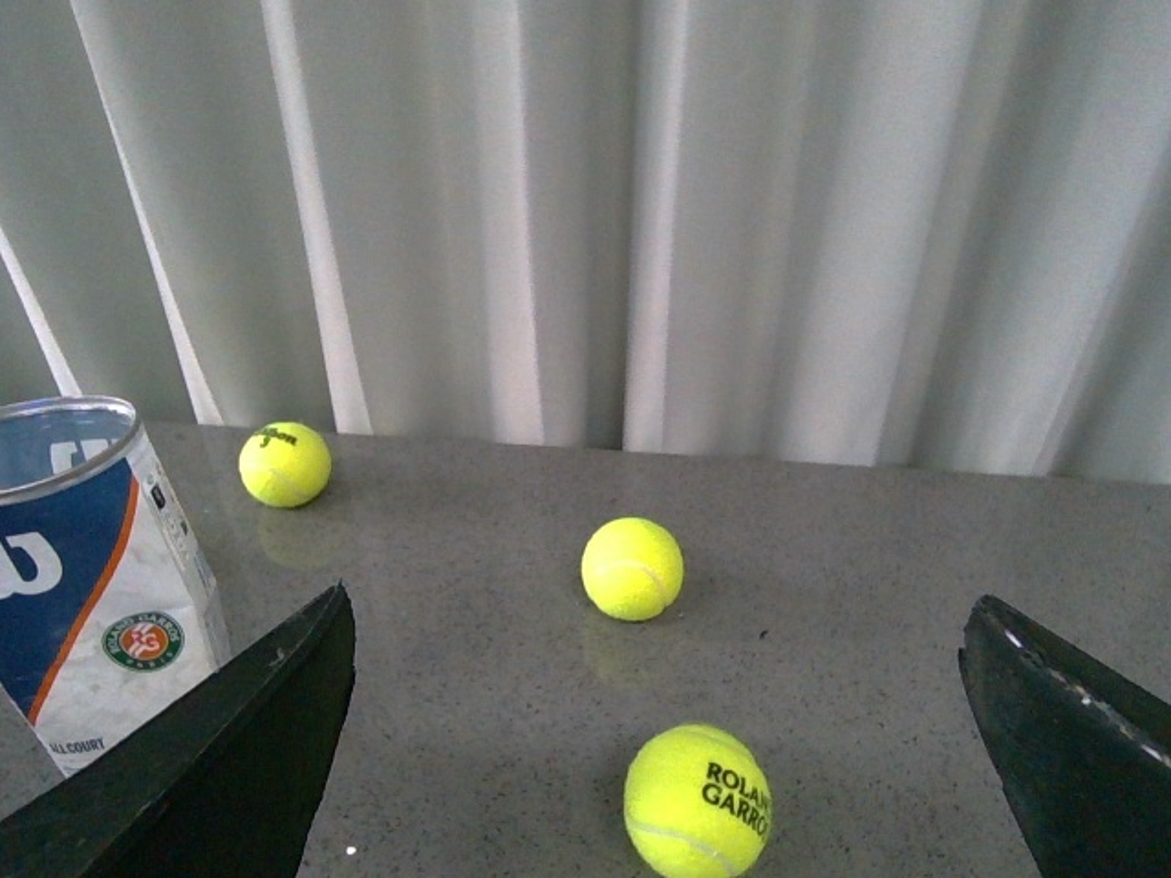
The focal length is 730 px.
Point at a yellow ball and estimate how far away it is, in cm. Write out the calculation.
Location: (698, 787)
Edges: (624, 801), (771, 801)
Apparent size = 771 - 624 = 147 px
Physical size ≈ 6.3 cm
Distance = focal length · physical size / apparent size = 730 · 6.3 / 147 = 31.3 cm
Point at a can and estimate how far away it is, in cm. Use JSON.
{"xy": [112, 617], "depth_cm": 27.1}
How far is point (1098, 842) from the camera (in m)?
0.08
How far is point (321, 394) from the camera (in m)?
0.71
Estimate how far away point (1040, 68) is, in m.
0.52
